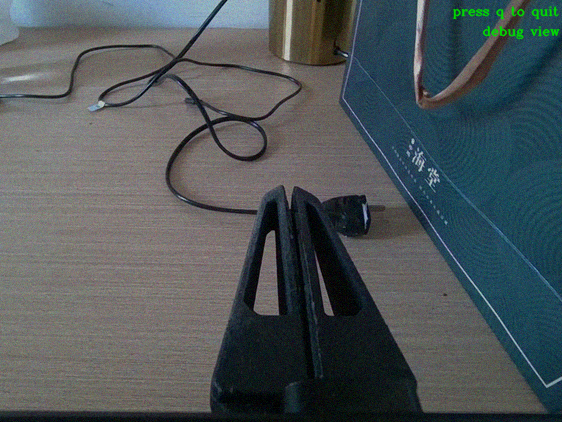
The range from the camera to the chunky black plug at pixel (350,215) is 286 mm.
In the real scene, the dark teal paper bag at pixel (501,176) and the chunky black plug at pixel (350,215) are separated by 101 mm, point to point.
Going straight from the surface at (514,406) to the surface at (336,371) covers 203 mm.
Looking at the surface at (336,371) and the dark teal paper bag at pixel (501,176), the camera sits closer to the surface at (336,371).
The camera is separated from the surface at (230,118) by 384 mm.
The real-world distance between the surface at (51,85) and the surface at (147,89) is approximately 117 mm.
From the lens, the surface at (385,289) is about 265 mm away.
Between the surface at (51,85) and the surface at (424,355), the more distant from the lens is the surface at (51,85).
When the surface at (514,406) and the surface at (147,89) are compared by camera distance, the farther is the surface at (147,89).
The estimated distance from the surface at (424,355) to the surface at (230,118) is 273 mm.
